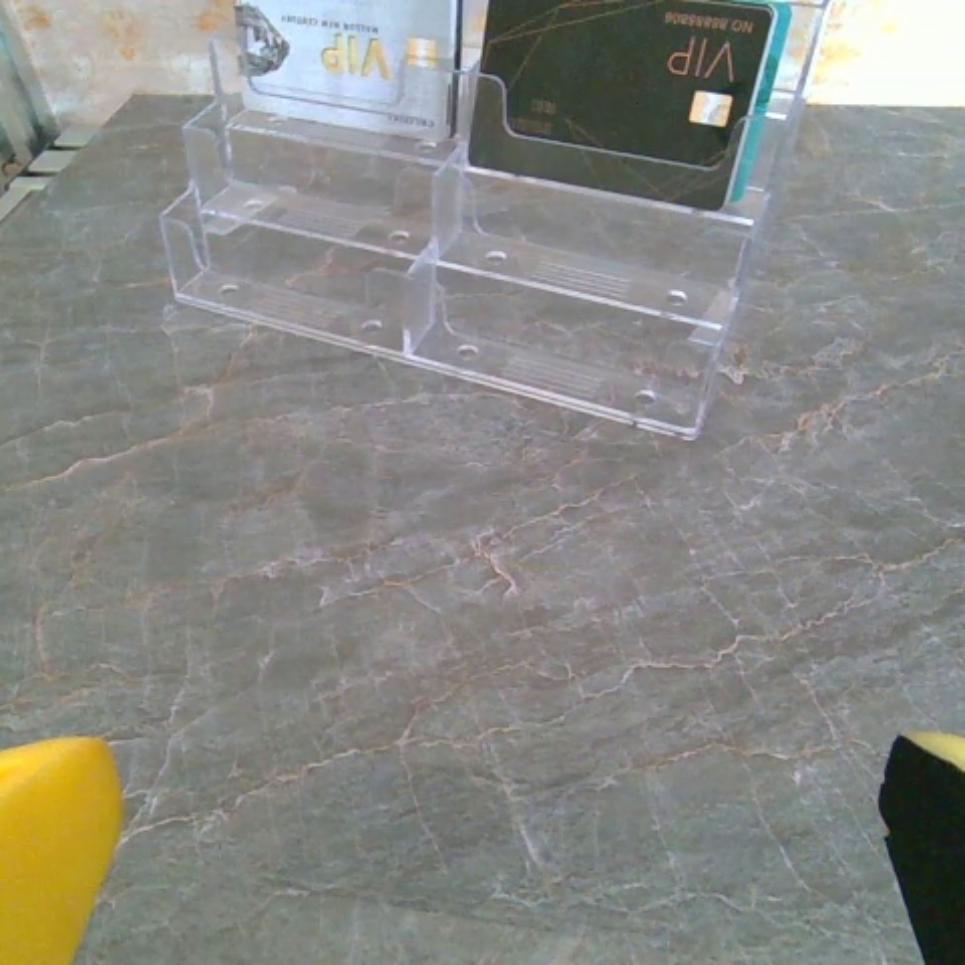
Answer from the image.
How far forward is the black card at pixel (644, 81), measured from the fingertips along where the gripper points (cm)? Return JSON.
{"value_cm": 19.1}
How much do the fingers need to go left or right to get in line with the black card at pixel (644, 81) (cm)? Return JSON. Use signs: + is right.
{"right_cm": 4.4}
